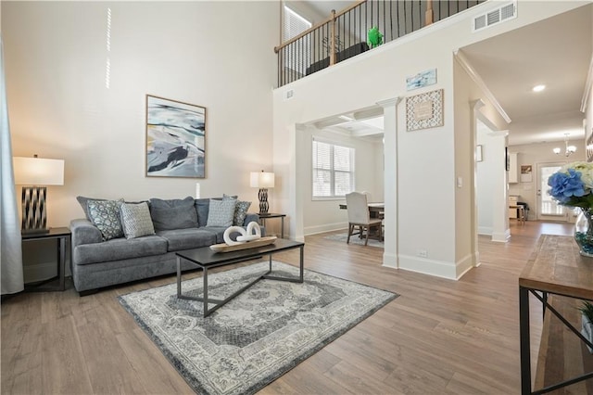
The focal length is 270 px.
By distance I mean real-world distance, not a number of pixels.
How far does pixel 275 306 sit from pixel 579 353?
1.86 meters

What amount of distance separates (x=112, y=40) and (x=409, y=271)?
4.90 meters

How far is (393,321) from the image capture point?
2.12m

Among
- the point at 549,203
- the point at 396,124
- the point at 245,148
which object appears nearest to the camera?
the point at 396,124

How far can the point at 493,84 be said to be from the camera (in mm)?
4086

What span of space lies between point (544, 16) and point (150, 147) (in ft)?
15.6

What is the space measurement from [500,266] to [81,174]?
5.54 meters

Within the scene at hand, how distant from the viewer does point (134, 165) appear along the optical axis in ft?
12.7

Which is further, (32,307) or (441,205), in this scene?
(441,205)

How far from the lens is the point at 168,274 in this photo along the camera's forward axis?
3232 mm

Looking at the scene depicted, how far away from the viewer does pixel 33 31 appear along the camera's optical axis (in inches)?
123

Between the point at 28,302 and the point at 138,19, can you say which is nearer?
the point at 28,302

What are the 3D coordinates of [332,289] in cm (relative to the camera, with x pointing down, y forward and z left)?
(92, 275, -36)

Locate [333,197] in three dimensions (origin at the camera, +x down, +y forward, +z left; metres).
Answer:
(0.01, 7.14, -0.95)

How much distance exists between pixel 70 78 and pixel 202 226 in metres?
2.43

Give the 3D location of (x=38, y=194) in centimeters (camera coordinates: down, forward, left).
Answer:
(-3, 295, 277)

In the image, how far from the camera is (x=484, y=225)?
6191 millimetres

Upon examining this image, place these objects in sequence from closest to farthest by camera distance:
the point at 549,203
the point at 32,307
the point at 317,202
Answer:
the point at 32,307 → the point at 317,202 → the point at 549,203

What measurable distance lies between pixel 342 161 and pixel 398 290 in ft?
16.9

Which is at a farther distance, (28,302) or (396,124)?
(396,124)

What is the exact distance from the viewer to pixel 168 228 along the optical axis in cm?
375

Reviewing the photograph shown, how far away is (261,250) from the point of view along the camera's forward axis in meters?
2.61

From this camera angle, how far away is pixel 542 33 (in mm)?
2797
